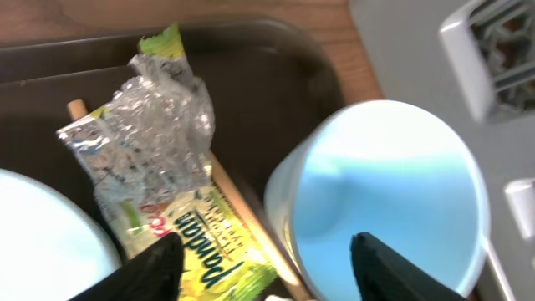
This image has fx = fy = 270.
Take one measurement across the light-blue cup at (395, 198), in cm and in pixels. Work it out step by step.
True span ≈ 10.4 cm
Opposite edges: (265, 203), (487, 196)
Span in pixels = sqrt((487 - 265)^2 + (203 - 196)^2) = 222 px
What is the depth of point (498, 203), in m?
0.15
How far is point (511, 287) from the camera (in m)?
0.16
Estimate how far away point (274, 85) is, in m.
0.18
